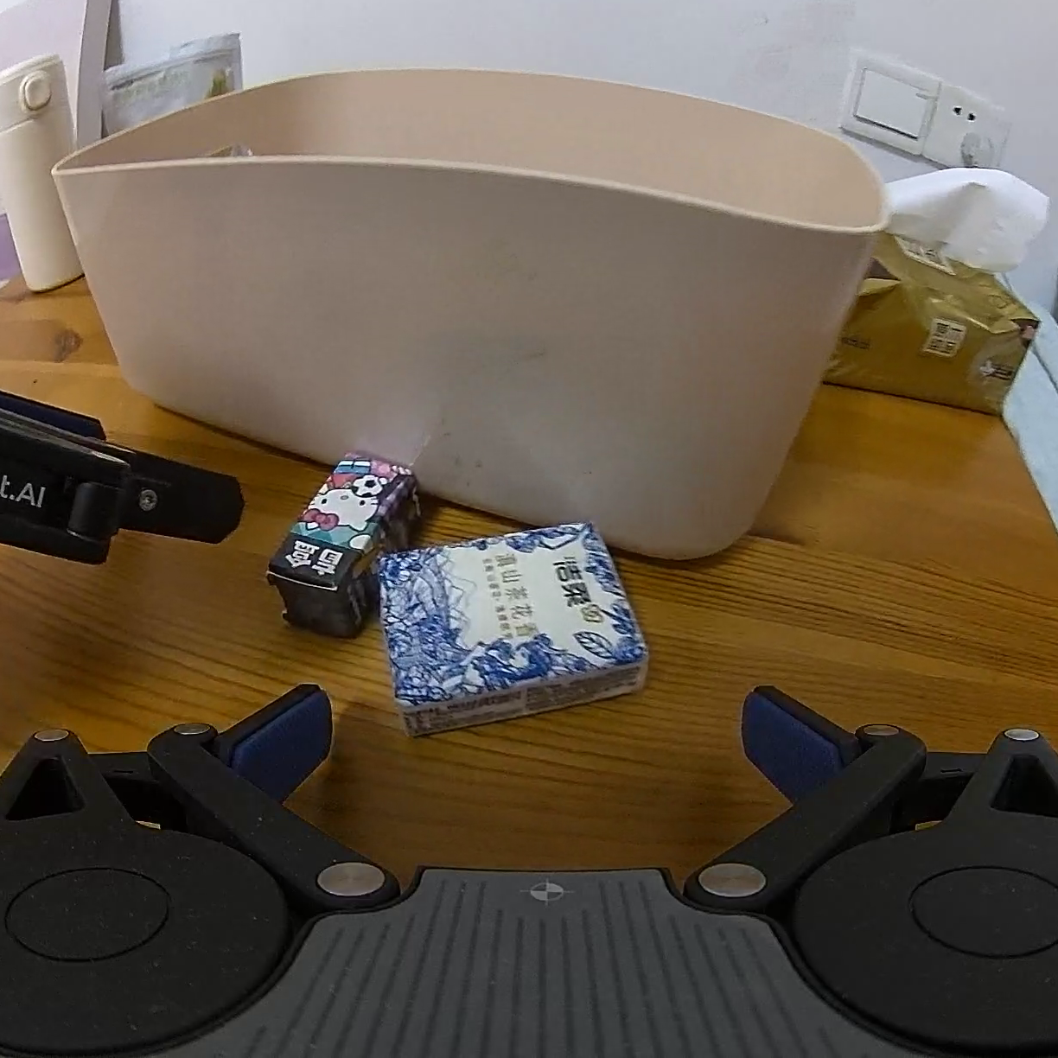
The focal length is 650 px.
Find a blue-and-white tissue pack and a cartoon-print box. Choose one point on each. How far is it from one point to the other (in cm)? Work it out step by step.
Blue-and-white tissue pack: pixel (506, 627), depth: about 16.1 cm
Cartoon-print box: pixel (366, 509), depth: about 18.4 cm
Gap in the image plane: about 5.2 cm
Depth gap = 18.4 - 16.1 = 2.3 cm
Total distance = sqrt(gap in the image plane^2 + depth gap^2) = sqrt(5.2^2 + 2.3^2) = 5.7 cm
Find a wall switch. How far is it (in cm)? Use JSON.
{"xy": [966, 135], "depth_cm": 43.0}
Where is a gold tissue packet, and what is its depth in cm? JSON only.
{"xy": [933, 330], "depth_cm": 25.9}
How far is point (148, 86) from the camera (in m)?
0.326
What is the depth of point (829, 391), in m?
0.290
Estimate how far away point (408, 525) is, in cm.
20.3
